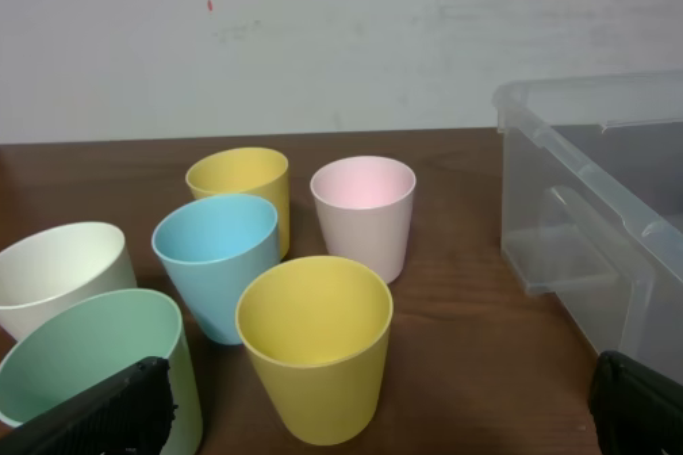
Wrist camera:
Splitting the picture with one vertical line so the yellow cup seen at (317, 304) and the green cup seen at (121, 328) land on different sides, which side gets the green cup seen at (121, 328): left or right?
left
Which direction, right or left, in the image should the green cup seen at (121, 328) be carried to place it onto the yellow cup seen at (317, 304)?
right
